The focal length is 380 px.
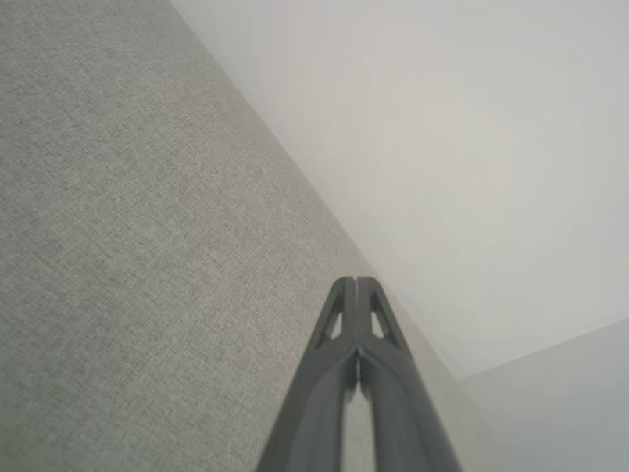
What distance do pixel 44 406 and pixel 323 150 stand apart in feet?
1.641

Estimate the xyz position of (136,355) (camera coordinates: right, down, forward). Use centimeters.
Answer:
(-8.3, 5.6, 19.5)

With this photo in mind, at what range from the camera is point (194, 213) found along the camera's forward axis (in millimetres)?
266

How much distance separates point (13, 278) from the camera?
0.170 m

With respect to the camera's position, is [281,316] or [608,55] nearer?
[281,316]

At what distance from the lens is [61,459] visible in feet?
0.514

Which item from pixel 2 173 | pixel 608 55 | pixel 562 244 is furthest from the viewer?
pixel 562 244

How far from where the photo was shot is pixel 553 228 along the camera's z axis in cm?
60.0

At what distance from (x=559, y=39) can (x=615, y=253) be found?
0.383 meters

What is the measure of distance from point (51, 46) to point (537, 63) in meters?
0.520

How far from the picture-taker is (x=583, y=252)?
612 millimetres

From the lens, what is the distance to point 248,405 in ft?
0.751

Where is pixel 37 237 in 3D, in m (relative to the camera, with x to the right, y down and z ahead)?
(-0.122, 0.000, 0.185)

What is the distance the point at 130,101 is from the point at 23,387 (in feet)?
0.622

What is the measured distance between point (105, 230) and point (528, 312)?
0.727 metres

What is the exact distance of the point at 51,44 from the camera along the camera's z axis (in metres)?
0.244

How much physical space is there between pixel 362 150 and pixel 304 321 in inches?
14.16

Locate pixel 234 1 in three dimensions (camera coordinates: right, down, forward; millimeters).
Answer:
(-105, -314, 520)

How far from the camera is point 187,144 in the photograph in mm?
299

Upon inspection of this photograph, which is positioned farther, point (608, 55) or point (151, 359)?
point (608, 55)

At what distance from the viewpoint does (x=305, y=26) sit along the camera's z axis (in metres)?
0.520

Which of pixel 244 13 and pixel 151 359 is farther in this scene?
pixel 244 13

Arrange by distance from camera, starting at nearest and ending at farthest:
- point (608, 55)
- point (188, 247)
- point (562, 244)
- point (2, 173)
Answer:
1. point (2, 173)
2. point (188, 247)
3. point (608, 55)
4. point (562, 244)
